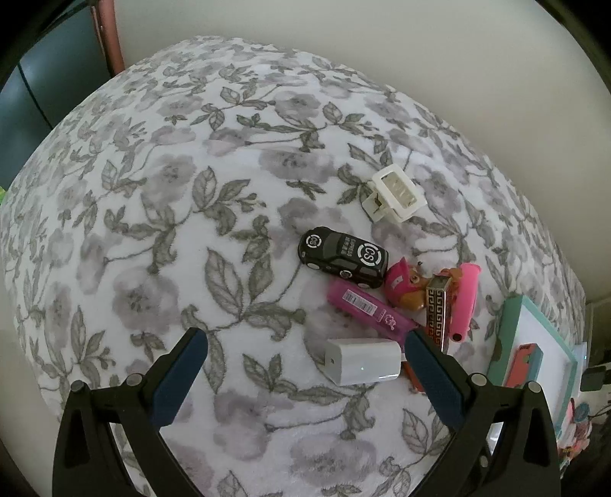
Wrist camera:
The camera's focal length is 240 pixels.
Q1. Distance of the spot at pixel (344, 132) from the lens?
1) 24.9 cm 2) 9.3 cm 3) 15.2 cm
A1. 1)

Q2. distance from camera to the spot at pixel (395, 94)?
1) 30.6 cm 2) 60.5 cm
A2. 1)

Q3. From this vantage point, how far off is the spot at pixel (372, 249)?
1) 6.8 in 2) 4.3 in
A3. 1)

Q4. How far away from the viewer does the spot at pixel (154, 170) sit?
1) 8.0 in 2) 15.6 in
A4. 1)

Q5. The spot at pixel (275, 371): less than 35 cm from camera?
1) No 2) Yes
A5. 2)

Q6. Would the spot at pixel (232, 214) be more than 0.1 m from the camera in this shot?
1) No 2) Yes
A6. 2)

